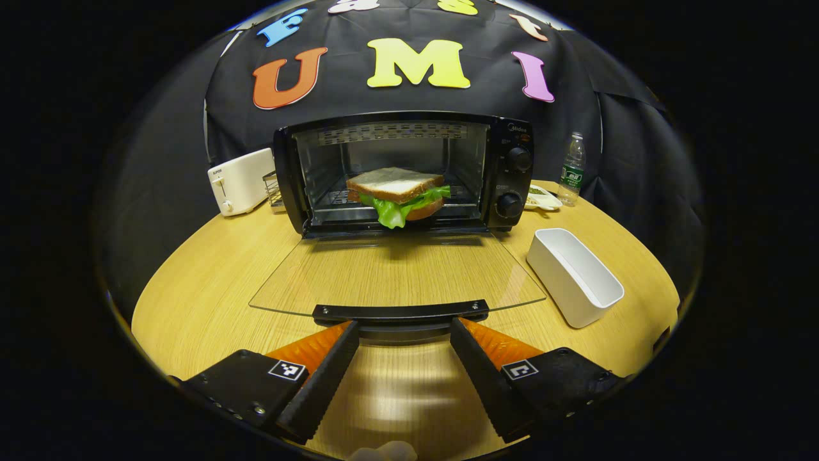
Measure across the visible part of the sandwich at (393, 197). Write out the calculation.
Actual size: about 12.8 cm
Endpoints: (354, 201), (449, 193)
Size in pixels = sqrt((449 - 354)^2 + (201 - 193)^2) = 95 px
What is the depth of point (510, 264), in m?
0.232
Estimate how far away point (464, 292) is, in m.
0.199
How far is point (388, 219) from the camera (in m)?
0.226
